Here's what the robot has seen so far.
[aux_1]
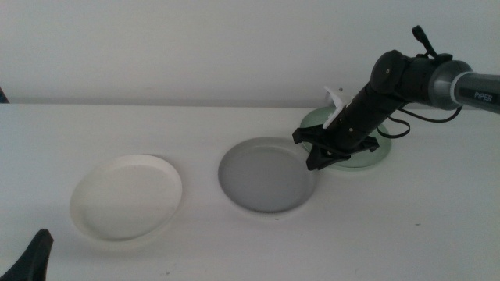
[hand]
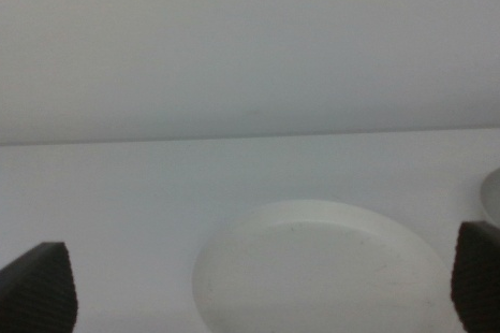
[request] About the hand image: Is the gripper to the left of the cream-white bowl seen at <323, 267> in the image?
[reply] yes
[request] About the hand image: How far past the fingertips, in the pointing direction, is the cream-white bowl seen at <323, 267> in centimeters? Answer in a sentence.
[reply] Projected onto the approach axis, the distance from the fingertips to the cream-white bowl seen at <323, 267> comes to 21.5 cm.
